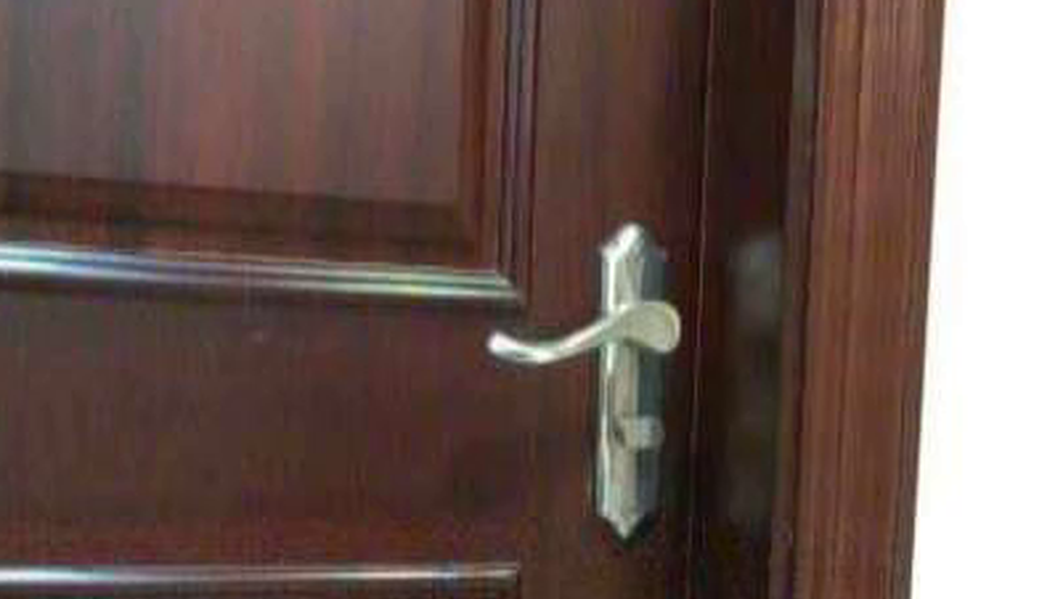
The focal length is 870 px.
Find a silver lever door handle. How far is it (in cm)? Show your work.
Pixel: (650, 324)
Opposite edges: (488, 342), (681, 324)
Size in the image = √((681 - 488)² + (342 - 324)²) = 194 px
Actual size ≈ 11.6 cm
Depth = focal length · actual size / size in the image = 870 · 11.6 / 194 = 52.0 cm
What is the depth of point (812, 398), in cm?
47.0
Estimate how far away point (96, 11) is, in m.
0.48
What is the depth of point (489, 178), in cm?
53.8
